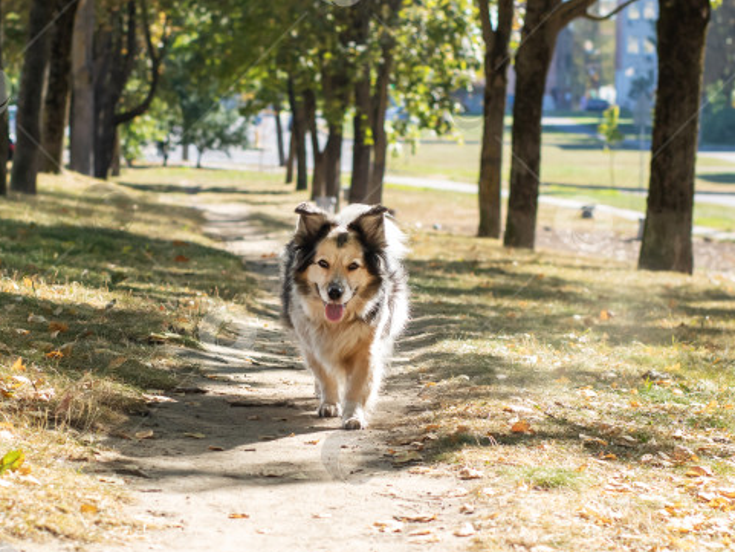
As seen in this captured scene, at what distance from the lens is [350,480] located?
7298mm

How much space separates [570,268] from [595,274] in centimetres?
136

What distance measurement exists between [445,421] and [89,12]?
2878 centimetres

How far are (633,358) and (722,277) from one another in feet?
48.6

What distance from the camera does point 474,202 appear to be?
54631 millimetres

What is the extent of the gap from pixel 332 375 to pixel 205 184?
4866cm

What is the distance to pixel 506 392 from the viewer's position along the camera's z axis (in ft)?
31.4

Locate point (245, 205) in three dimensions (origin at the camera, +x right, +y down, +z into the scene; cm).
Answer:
(-364, -209, 3862)

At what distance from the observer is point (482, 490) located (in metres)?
6.95

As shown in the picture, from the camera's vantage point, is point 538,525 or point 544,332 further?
point 544,332

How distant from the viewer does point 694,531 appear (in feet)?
20.7

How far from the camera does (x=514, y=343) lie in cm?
1205

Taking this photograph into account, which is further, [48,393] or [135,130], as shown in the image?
[135,130]

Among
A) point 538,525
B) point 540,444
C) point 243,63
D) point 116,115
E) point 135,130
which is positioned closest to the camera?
point 538,525

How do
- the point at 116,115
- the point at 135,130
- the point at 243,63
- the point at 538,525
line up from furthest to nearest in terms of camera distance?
the point at 135,130 > the point at 116,115 > the point at 243,63 > the point at 538,525

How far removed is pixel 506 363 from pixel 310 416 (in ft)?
8.00

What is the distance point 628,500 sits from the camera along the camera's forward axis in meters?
6.76

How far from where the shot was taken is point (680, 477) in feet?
24.4

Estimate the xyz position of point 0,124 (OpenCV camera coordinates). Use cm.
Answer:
(-608, -251, 2132)

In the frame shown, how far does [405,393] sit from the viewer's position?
33.1 ft

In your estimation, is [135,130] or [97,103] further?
[135,130]

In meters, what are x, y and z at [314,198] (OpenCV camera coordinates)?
(-1.64, -2.39, 39.85)

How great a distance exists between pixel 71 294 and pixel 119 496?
5.82 m
